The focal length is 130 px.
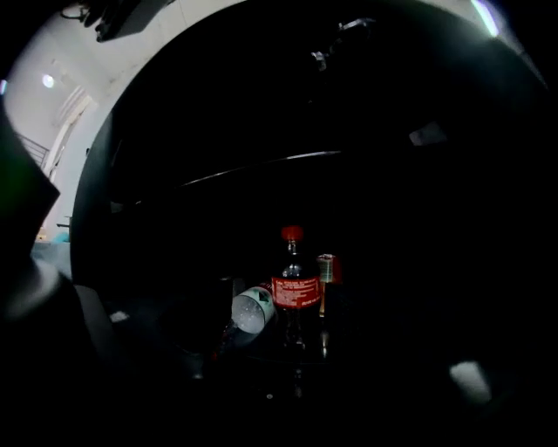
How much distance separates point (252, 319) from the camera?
0.500ft
